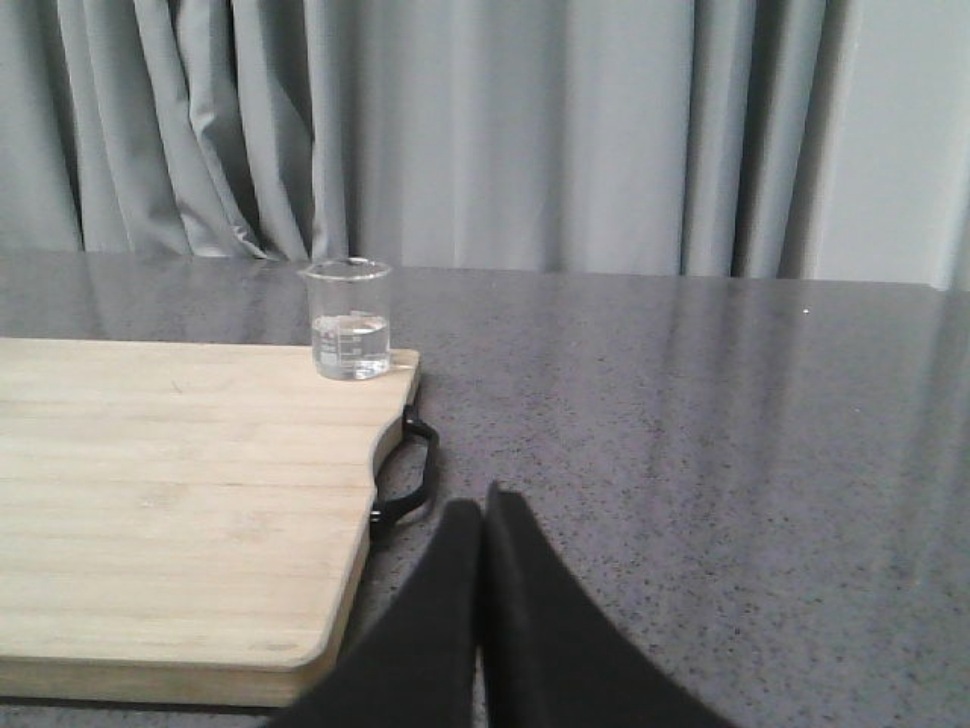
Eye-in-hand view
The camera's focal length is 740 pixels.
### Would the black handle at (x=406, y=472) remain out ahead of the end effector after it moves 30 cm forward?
no

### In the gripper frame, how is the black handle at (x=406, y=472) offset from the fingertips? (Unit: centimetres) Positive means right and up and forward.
(-3.8, -11.0, 21.4)

